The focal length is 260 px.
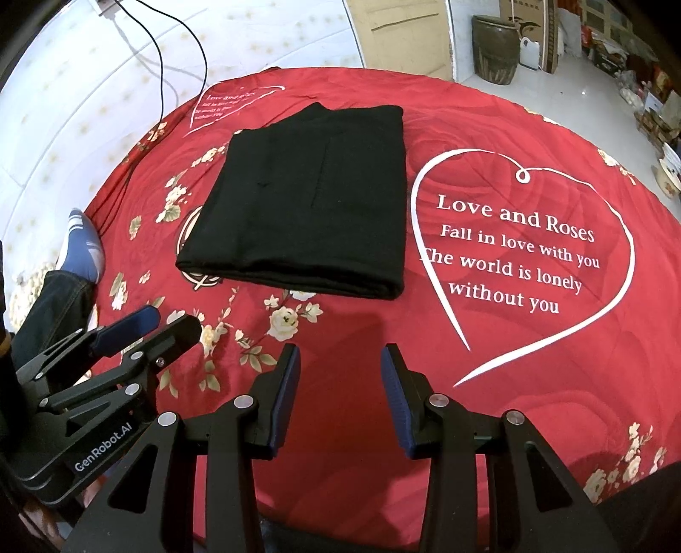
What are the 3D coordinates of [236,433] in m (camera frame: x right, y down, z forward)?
(-0.029, 0.043, 0.063)

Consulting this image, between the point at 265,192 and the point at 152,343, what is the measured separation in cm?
16.3

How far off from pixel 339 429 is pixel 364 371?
0.044 meters

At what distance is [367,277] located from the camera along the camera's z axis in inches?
6.48

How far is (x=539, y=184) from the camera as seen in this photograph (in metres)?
0.173

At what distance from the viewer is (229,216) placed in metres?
0.221

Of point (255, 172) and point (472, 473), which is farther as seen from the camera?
point (255, 172)

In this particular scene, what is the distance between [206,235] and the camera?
217 millimetres

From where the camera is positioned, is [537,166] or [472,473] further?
[537,166]

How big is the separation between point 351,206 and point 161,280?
0.239 m

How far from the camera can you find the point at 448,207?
195 millimetres

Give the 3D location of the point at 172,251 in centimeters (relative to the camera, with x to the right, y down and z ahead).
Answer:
(-20.4, -4.2, 27.3)

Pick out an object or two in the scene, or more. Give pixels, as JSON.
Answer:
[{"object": "blue sock", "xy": [81, 246]}]

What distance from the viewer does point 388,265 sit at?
16.3 cm

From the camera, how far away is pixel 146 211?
1.120 ft

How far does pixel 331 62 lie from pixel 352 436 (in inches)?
38.91

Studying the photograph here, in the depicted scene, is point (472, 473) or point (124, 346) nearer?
point (472, 473)

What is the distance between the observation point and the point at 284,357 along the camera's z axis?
0.351ft
